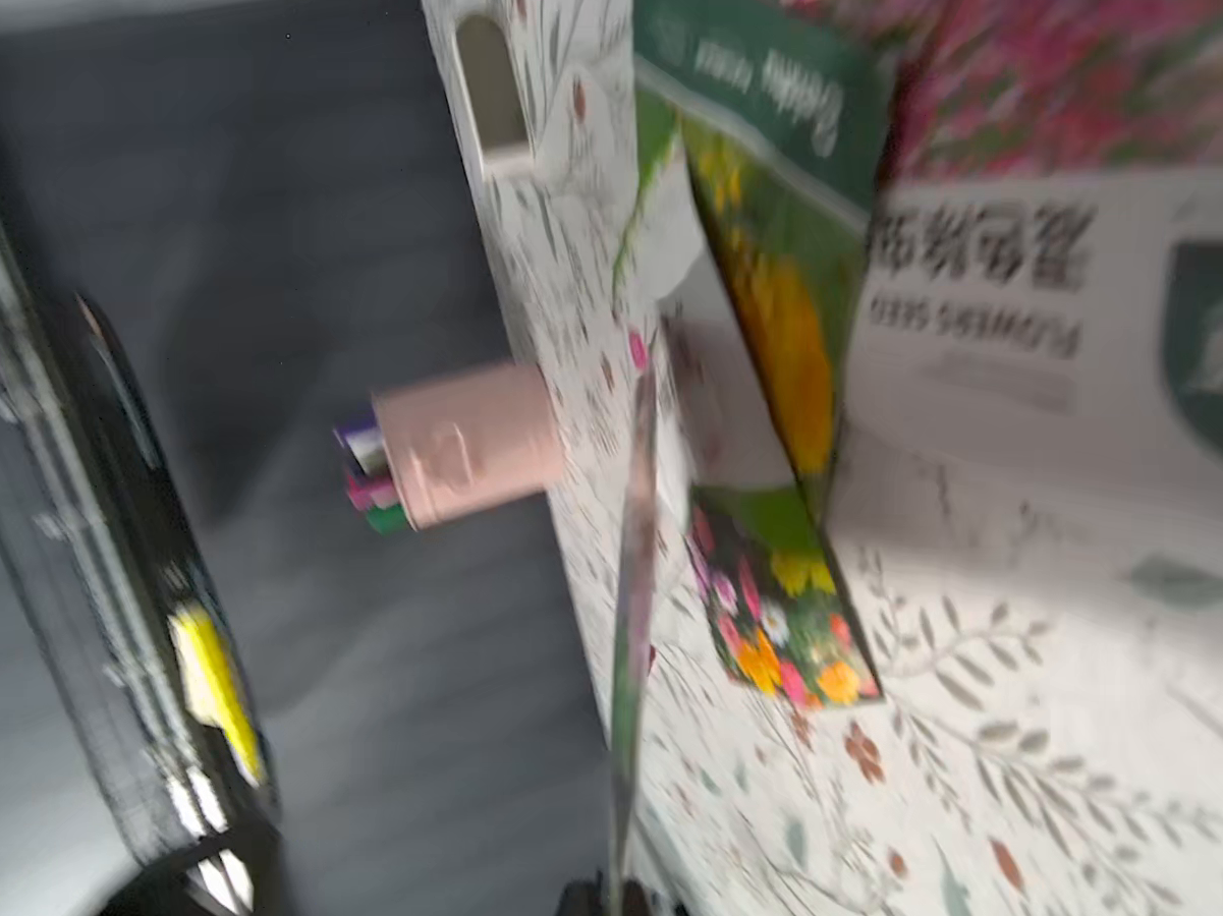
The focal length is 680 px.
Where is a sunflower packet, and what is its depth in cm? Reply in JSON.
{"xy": [761, 99], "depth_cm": 14.3}
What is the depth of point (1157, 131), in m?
0.077
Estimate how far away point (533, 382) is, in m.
0.463
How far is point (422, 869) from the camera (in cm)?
70.8
